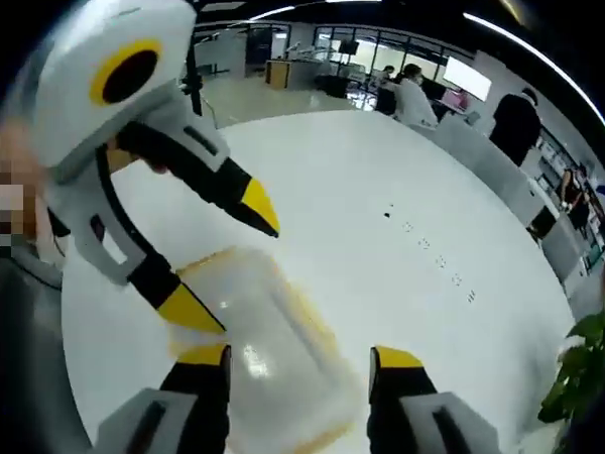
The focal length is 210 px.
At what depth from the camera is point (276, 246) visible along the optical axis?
28.4cm

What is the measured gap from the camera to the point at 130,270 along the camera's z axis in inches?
3.18

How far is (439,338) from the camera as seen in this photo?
208 mm

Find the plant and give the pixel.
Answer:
(589, 380)

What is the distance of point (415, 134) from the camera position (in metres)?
0.73

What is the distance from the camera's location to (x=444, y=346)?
20.0 centimetres

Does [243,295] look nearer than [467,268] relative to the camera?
Yes

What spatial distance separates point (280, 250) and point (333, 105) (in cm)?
392.9

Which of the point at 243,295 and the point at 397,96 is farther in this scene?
the point at 397,96

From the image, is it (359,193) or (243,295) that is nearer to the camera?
(243,295)

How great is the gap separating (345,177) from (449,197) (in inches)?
10.92

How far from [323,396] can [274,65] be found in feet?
17.54

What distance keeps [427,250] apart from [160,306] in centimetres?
35.5

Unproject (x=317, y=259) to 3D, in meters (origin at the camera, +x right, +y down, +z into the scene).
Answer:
(0.019, 0.043, 0.276)

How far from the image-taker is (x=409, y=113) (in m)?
1.52

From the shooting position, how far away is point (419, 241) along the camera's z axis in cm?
31.8

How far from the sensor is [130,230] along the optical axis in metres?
0.08

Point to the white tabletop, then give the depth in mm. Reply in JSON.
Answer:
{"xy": [397, 209], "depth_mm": 367}

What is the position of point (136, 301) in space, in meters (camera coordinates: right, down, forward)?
(-0.216, 0.091, 0.202)
